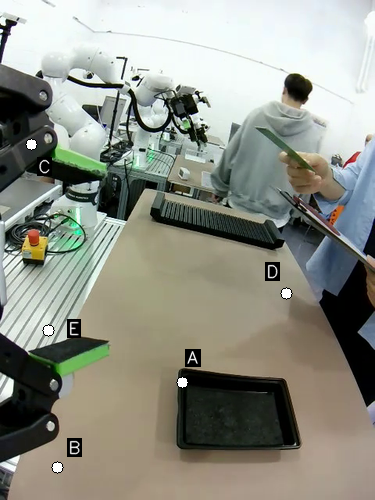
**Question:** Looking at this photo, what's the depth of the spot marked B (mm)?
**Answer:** 252 millimeters

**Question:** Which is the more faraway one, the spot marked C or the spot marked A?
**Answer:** The spot marked A

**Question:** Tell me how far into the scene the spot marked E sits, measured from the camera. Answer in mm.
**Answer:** 621 millimeters

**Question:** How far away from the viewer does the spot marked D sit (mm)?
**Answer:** 739 millimeters

